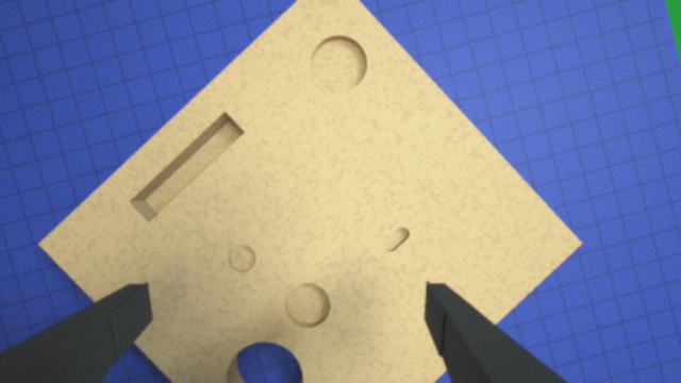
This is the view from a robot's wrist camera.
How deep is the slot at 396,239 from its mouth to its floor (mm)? 4
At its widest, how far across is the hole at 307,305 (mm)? 22
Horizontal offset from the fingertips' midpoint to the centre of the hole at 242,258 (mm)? 31
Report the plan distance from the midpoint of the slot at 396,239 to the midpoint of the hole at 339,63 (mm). 89
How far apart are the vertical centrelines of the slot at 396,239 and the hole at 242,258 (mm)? 76
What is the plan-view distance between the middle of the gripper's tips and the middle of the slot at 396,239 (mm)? 45
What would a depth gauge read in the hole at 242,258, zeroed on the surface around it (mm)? 3
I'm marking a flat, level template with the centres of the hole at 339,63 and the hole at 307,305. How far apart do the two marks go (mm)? 118
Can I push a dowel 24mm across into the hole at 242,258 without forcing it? No
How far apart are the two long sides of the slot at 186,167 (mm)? 14
